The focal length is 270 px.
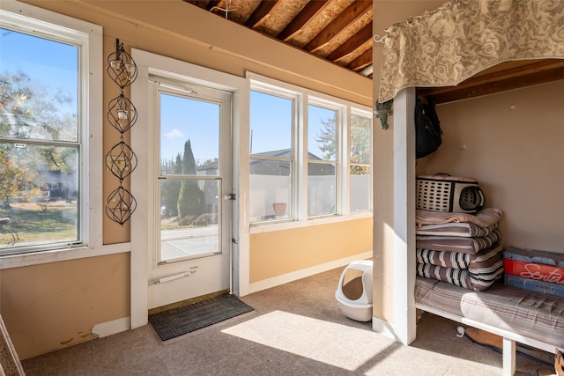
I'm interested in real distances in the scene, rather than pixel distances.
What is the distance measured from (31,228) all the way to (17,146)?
0.58 meters

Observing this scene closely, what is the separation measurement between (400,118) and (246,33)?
191 cm

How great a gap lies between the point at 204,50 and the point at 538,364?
11.8ft

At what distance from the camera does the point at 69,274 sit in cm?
202

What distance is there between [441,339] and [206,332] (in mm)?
1839

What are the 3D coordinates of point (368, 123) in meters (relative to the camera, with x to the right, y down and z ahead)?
(1.45, -1.07, 4.57)

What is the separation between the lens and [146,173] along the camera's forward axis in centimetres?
235

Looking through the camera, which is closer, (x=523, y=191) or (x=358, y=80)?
(x=523, y=191)

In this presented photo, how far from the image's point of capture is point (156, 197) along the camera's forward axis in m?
2.56

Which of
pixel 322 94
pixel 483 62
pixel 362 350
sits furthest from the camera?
pixel 322 94

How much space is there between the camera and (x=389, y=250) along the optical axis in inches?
83.7

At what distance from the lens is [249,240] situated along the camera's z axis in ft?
9.95

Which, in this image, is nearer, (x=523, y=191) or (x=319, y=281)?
(x=523, y=191)

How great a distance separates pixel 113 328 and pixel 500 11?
133 inches

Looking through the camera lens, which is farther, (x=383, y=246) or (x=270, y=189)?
(x=270, y=189)

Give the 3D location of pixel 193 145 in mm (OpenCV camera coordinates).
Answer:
(-900, -430, 2783)

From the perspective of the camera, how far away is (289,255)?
3395 millimetres

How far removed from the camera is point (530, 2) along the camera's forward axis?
1426mm

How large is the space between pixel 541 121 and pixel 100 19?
3.46 m

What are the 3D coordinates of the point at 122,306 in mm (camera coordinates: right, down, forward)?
(-1311, 975, 2246)

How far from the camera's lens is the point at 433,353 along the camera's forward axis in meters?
1.93

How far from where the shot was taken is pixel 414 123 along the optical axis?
2062 mm

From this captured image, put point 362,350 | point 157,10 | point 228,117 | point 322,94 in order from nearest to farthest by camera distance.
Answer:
1. point 362,350
2. point 157,10
3. point 228,117
4. point 322,94
